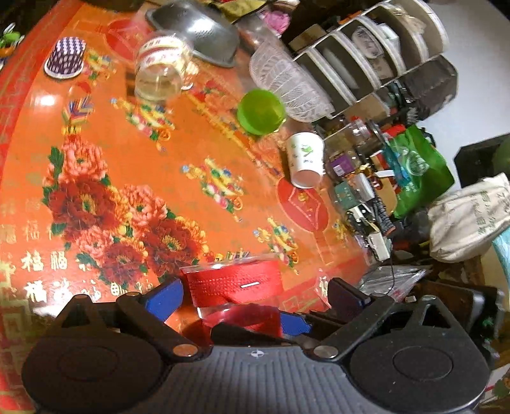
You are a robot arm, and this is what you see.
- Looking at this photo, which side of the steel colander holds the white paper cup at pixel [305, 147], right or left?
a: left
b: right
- b
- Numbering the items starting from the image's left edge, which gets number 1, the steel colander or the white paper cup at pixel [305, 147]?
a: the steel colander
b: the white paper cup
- a
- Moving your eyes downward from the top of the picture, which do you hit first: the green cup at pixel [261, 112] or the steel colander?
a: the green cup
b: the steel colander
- b
